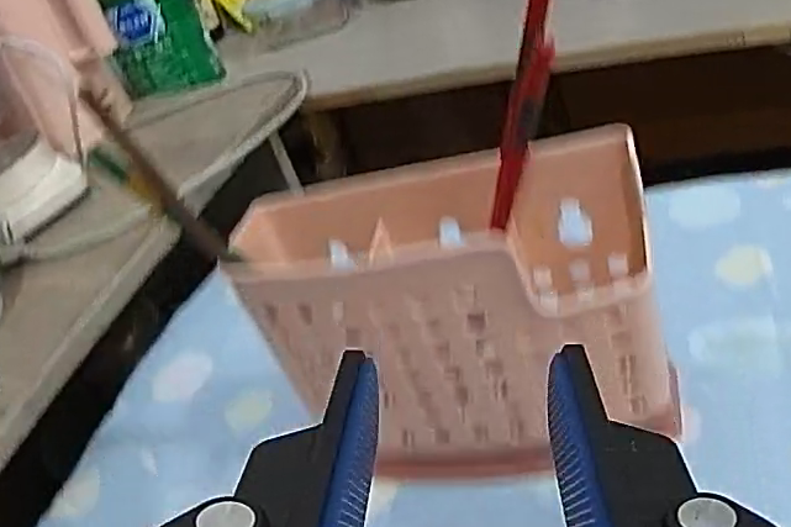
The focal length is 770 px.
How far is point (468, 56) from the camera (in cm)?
76.2
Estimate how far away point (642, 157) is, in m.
0.87
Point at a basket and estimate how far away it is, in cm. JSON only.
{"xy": [397, 268], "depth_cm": 30.2}
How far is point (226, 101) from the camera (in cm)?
77.8
